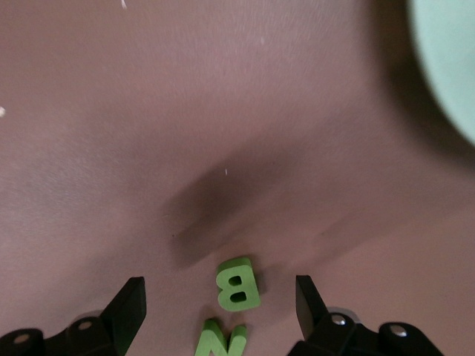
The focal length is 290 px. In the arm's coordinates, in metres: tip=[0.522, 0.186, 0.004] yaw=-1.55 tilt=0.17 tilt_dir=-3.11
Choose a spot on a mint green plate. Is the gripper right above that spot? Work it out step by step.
Mint green plate: pixel (442, 24)
Going straight down, the gripper lands at: (220, 278)
Error right in the picture ≈ 0.106 m
Error up in the picture ≈ 0.134 m
Picture right, in the arm's axes = (cos(yaw), sin(yaw)) = (cos(-1.55), sin(-1.55)) = (0.021, -1.000)
Picture up, in the arm's axes = (-sin(yaw), cos(yaw)) = (1.000, 0.021)
Move = error right × picture right + error up × picture up = 0.106 × (0.021, -1.000) + 0.134 × (1.000, 0.021) = (0.136, -0.103) m
Goal = tip + move = (0.522, 0.186) + (0.136, -0.103) = (0.658, 0.083) m
Length of the move = √(0.136² + (-0.103)²) = 0.171 m
Lined up (within 0.02 m)? 0.171 ≥ 0.02, so no
